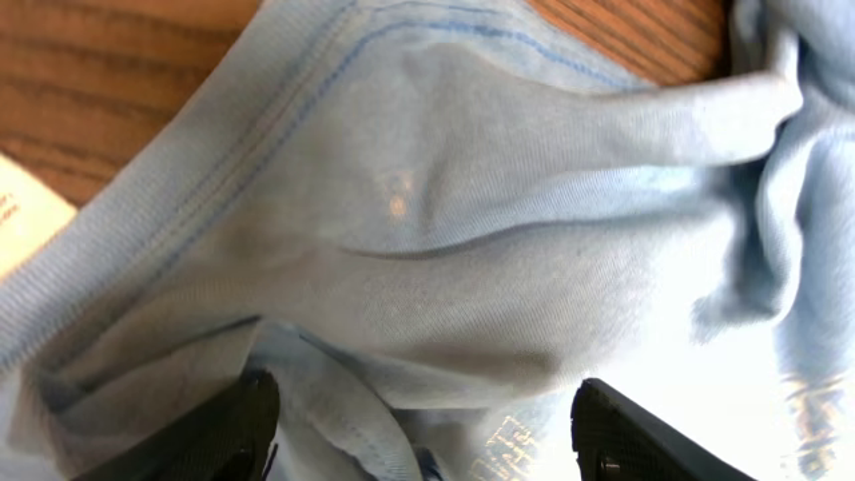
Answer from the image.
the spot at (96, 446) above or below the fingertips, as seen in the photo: below
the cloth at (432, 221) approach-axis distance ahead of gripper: 0.03 meters
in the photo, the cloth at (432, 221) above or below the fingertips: above
